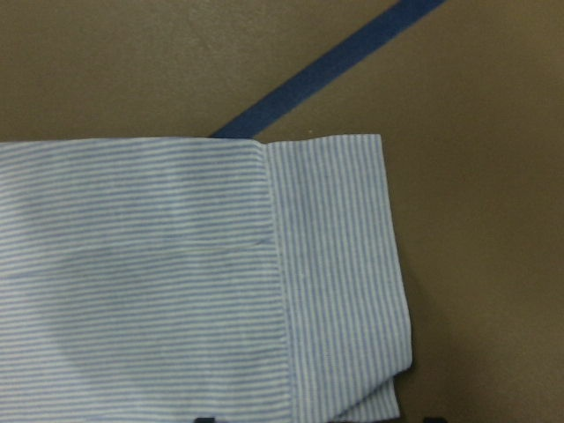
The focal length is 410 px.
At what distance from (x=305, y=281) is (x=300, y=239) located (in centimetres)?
1.6

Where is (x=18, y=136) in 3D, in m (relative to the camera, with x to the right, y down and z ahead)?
(-0.109, -0.031, 0.167)

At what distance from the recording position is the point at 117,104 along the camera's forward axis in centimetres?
16.4

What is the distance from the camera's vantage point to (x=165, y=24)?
0.530ft

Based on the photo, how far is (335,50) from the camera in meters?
0.156

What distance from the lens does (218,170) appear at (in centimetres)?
15.4

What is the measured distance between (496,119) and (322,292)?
0.301 ft

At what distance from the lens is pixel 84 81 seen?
0.165 metres

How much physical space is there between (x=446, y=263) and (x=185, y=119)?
11.5cm

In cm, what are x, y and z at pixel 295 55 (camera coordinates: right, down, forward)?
(0.5, -6.0, 15.8)

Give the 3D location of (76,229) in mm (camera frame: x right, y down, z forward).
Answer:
(-80, 8, 158)

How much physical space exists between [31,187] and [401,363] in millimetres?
156

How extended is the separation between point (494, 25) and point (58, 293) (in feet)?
0.644

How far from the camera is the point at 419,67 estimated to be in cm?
15.4

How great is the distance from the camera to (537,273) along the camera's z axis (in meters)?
0.152

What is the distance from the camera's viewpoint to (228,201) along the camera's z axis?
0.154 meters

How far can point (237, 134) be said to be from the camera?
0.526 ft

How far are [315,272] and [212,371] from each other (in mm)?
53
